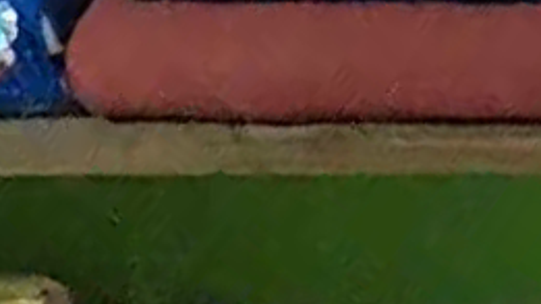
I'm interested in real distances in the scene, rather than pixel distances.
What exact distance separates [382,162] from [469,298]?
22.0cm

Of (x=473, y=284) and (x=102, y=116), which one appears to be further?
(x=473, y=284)

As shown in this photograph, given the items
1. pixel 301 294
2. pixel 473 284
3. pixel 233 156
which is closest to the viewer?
pixel 233 156

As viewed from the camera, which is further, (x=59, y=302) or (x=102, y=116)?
(x=59, y=302)

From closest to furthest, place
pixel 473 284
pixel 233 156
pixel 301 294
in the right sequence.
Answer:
pixel 233 156
pixel 473 284
pixel 301 294

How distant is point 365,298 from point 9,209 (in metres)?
0.259

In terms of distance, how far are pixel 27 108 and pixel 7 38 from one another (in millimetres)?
40

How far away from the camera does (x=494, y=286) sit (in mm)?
761

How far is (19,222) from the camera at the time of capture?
0.872 meters

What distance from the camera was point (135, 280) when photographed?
34.78 inches

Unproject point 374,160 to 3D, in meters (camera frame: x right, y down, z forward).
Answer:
(0.052, 0.004, 0.605)

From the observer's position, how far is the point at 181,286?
87.2 centimetres

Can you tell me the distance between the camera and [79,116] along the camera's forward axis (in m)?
0.656

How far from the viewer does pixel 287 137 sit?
0.616 m

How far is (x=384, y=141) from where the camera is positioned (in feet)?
1.965

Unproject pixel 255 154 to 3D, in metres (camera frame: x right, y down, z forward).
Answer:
(-0.007, 0.001, 0.623)

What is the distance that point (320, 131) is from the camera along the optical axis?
1.999 ft

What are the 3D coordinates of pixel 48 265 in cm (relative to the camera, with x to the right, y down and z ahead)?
(-16.3, 8.4, 90.4)

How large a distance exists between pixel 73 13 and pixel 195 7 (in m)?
0.075

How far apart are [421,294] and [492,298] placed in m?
0.048

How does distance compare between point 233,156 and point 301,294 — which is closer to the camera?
point 233,156

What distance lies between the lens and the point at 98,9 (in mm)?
645

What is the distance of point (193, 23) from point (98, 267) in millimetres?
308
